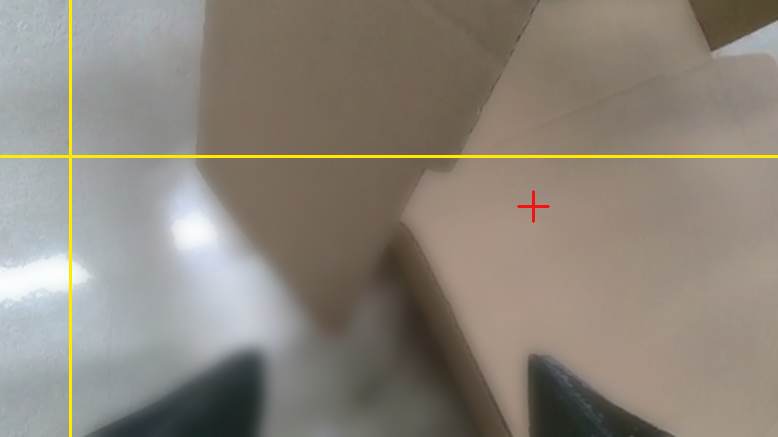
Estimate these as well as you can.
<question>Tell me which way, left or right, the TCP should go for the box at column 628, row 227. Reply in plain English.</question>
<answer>right</answer>
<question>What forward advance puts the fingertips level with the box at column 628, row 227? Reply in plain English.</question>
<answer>11.4 cm in the pointing direction.</answer>
